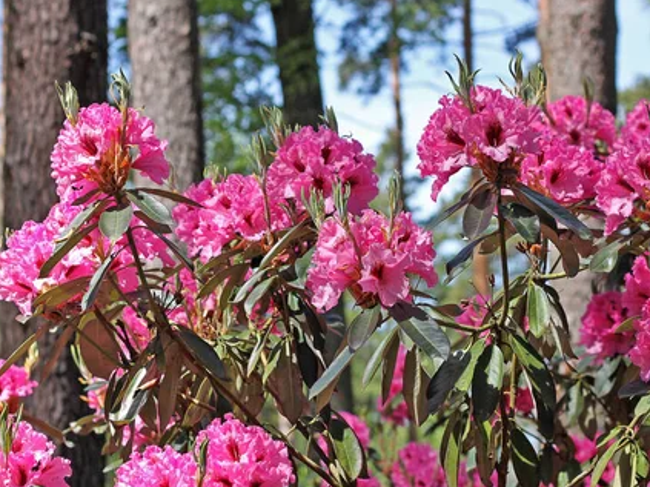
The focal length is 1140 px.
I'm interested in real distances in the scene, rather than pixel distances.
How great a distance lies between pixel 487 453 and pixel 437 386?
0.34 m

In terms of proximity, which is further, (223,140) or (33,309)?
(223,140)

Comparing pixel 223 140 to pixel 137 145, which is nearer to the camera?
pixel 137 145

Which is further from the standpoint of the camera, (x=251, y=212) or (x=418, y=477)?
(x=418, y=477)

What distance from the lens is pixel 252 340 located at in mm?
2458

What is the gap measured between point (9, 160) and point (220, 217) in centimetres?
232

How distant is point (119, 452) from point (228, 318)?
1.28ft

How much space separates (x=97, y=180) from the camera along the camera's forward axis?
6.62 ft

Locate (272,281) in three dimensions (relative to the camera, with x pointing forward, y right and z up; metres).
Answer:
(2.16, -0.10, -0.07)

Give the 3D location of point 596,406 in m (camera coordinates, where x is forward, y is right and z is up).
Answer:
(3.09, 0.74, -0.45)

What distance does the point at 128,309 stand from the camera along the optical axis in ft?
8.56

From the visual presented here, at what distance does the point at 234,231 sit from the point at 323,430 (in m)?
0.46

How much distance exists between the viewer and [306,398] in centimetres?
233

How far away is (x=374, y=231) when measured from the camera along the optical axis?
6.22ft

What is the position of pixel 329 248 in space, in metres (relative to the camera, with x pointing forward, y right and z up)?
(1.86, 0.01, -0.01)

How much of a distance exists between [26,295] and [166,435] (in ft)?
1.60

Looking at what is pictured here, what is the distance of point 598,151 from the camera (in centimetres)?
350

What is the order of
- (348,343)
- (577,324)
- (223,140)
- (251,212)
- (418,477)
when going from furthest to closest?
1. (223,140)
2. (577,324)
3. (418,477)
4. (251,212)
5. (348,343)

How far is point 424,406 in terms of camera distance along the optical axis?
2.09m

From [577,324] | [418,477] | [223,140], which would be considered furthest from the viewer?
[223,140]

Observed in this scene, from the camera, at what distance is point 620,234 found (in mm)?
2234

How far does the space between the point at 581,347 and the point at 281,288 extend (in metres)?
1.52

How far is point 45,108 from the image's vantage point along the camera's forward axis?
4.38 meters
